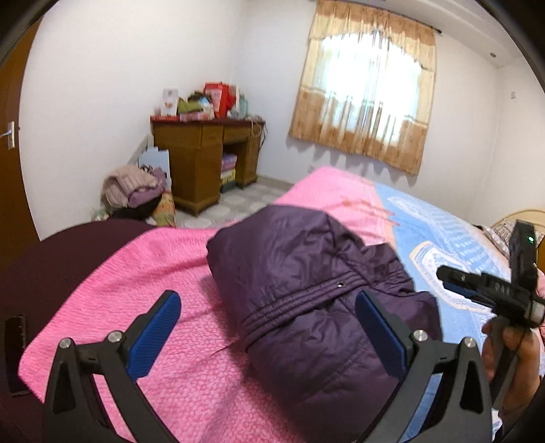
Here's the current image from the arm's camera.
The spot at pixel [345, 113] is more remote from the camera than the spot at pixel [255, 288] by 1.518 m.
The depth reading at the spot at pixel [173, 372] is 0.153 m.
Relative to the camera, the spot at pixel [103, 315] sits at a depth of 0.185 m.
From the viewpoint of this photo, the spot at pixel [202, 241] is 0.342 m away.
